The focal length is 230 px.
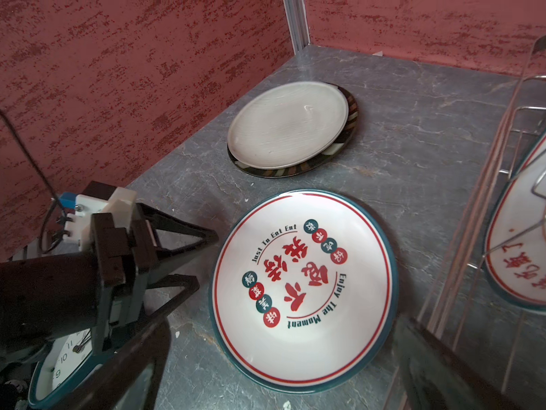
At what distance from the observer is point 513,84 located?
31.4 centimetres

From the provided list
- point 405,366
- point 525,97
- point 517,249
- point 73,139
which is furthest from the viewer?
point 73,139

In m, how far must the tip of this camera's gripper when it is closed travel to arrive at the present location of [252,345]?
0.156

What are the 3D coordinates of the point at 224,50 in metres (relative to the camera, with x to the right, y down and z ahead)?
(-0.110, -0.334, 0.527)

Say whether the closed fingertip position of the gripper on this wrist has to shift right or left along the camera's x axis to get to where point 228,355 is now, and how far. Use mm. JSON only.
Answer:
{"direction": "left", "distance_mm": 44}

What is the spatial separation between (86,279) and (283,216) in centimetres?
20.1

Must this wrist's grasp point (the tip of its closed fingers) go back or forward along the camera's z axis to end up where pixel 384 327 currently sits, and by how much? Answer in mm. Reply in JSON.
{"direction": "forward", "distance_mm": 97}

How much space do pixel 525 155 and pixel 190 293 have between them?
1.198 ft

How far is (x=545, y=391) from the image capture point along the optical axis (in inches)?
6.38

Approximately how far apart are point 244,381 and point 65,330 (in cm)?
15.2

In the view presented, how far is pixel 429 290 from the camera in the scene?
0.216 meters

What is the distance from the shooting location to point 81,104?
0.423 m

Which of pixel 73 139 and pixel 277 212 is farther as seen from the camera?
pixel 73 139

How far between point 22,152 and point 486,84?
0.758 meters

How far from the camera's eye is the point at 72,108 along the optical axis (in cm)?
41.8

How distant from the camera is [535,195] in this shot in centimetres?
18.8

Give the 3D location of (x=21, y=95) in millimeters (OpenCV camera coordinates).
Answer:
(-400, -163, 374)

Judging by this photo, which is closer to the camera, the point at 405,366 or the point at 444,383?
the point at 444,383

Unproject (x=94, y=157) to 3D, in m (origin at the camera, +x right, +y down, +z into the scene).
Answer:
(-0.361, -0.090, 0.473)

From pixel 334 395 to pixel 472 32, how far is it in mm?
506

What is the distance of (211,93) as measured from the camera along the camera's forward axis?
0.557m

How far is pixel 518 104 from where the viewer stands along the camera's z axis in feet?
0.969

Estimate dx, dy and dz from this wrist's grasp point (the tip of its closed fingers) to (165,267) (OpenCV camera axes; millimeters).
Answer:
(-85, -3, 88)

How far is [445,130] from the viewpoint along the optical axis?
31.0 cm

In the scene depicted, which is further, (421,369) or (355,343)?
(355,343)

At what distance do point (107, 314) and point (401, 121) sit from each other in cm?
40.8

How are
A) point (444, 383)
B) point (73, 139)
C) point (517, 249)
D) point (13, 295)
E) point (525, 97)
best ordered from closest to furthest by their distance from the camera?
point (444, 383) → point (13, 295) → point (517, 249) → point (525, 97) → point (73, 139)
